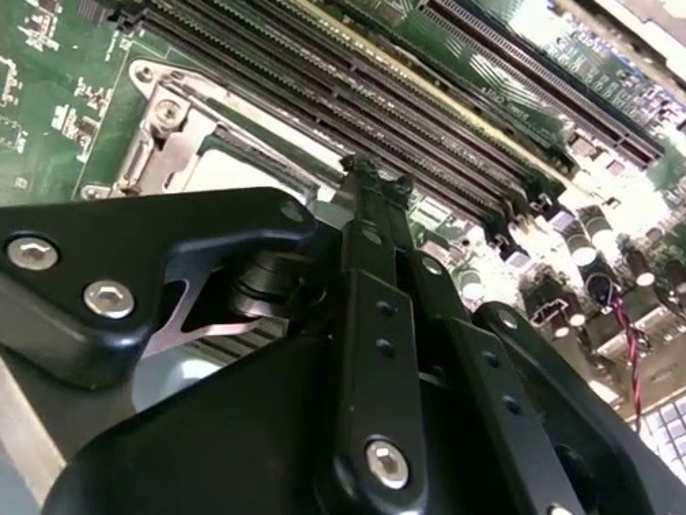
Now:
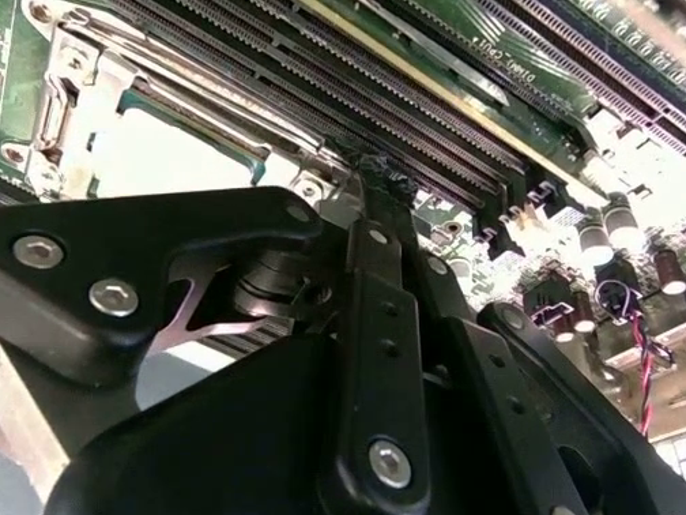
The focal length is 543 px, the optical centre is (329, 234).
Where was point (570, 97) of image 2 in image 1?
[555, 130]
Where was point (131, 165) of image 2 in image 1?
hidden
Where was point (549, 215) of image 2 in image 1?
[547, 220]
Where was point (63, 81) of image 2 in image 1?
[153, 129]
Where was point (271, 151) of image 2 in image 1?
[320, 183]
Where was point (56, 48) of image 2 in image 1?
[155, 101]
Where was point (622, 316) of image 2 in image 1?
[608, 305]
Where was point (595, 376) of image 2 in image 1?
[589, 368]
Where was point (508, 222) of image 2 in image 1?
[514, 229]
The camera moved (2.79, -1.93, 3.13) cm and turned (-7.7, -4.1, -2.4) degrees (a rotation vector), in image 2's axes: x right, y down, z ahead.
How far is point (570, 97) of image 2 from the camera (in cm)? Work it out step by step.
Same point in image 1: (555, 130)
Lens distortion: small
Without the rotation = (555, 130) rotated by (7.7, 4.1, 2.4) degrees = (617, 58)
Parallax in x = 617 − 570 = 47 px
Pixels from centre = 617 − 329 = 288 px
Depth = (focal length × move right − pixels from centre × move ahead) ÷ parallax = (543 × 2.79 − 288 × 3.13) ÷ 47 = (1514.97 − 901.44) ÷ 47 = 613.53 ÷ 47 = 13.1 cm
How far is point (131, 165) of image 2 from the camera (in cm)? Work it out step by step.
Same point in image 1: hidden, so can't triangulate
Depth ≈ 15.7 cm
